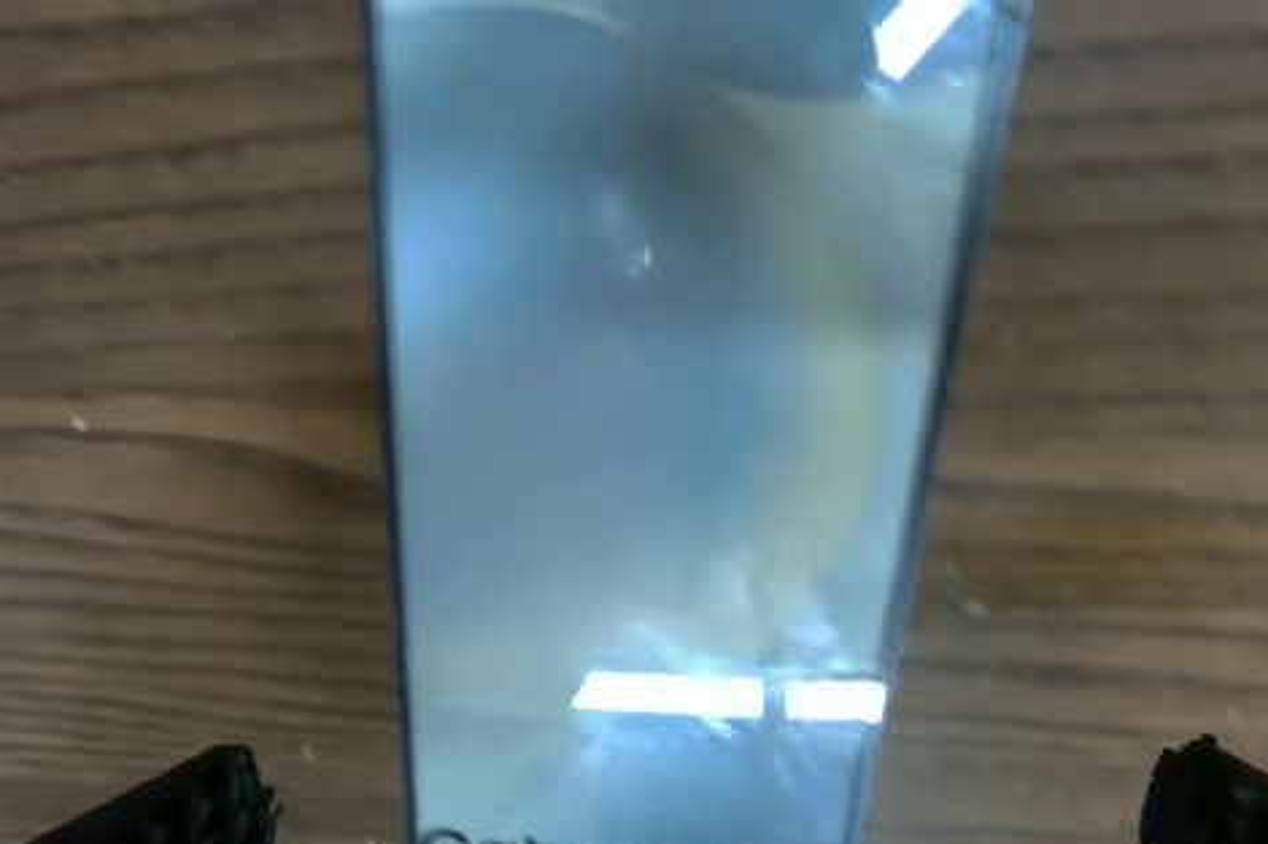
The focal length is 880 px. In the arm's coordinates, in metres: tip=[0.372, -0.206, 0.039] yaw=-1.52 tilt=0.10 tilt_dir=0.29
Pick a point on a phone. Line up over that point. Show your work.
Phone: at (665, 462)
Going straight down, the gripper lands at: (690, 632)
Offset right in the image: about -0.004 m
Offset up in the image: about 0.026 m
Image right, in the arm's axes = (cos(yaw), sin(yaw)) = (cos(-1.52), sin(-1.52)) = (0.051, -0.999)
Image up, in the arm's axes = (-sin(yaw), cos(yaw)) = (0.999, 0.051)
Move = offset right * image right + offset up * image up = -0.004 * (0.051, -0.999) + 0.026 * (0.999, 0.051) = (0.026, 0.005) m
Goal = tip + move = (0.372, -0.206) + (0.026, 0.005) = (0.398, -0.201) m
Length of the move = sqrt(0.026^2 + 0.005^2) = 0.026 m
Already lined up (within 0.02 m)? 0.026 >= 0.02, so no
